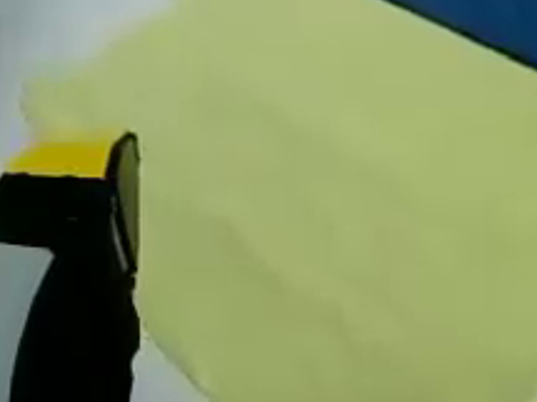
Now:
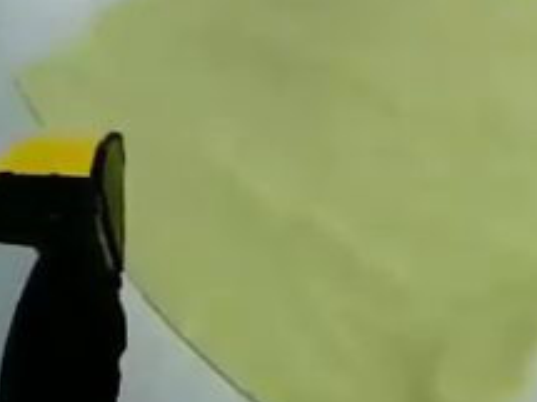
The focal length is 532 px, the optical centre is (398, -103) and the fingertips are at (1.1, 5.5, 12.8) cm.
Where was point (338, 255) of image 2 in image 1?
[337, 321]
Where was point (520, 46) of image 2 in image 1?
[525, 142]
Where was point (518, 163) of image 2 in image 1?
[514, 259]
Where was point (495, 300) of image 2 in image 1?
[483, 379]
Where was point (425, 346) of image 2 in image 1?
out of view
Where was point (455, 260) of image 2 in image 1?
[449, 341]
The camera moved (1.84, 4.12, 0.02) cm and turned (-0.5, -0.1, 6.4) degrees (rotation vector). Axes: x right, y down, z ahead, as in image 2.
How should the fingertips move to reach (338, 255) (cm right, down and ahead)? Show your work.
In image 1: (337, 321)
Lens distortion: too large to triangulate
Depth ≈ 16.1 cm
Right of the camera ≈ -2.2 cm
Down from the camera ≈ 13.1 cm
Offset = (right, down, depth) − fingertips = (-2.2, 13.1, 16.1) − (1.1, 5.5, 12.8) = (-3.3, 7.6, 3.3) cm
Between the fingers? no
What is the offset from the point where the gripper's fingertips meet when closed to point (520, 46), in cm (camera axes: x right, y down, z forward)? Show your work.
In image 1: (525, 142)
Lens distortion: too large to triangulate
Depth ≈ 23.5 cm
Right of the camera ≈ 5.6 cm
Down from the camera ≈ 6.9 cm
Offset = (right, down, depth) − fingertips = (5.6, 6.9, 23.5) − (1.1, 5.5, 12.8) = (4.5, 1.4, 10.7) cm
Between the fingers? no
